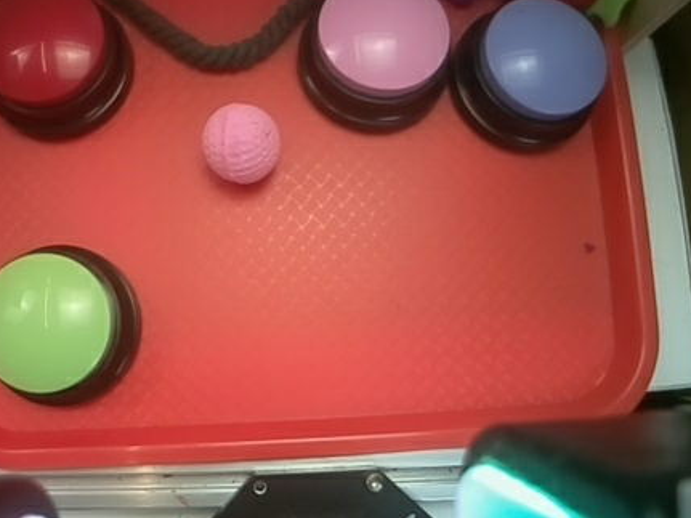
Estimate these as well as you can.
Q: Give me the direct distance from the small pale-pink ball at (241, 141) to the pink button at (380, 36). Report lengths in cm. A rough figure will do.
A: Around 9 cm, point to point.
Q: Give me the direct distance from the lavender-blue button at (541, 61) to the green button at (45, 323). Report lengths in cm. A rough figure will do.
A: Around 29 cm, point to point.
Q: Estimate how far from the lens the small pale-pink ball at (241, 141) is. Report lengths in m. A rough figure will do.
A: It's about 0.27 m away.
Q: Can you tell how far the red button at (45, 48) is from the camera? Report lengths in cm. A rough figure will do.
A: The depth is 27 cm.
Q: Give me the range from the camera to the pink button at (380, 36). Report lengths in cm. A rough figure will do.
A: 27 cm, roughly.
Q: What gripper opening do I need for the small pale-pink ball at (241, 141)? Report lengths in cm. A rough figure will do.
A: Maybe 4 cm.
